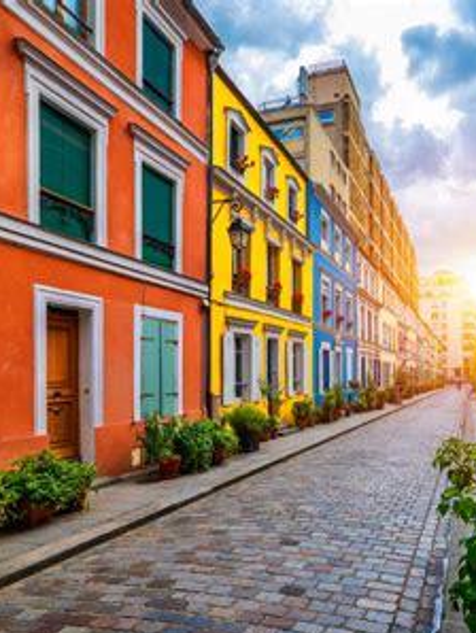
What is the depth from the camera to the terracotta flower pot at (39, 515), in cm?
618.2
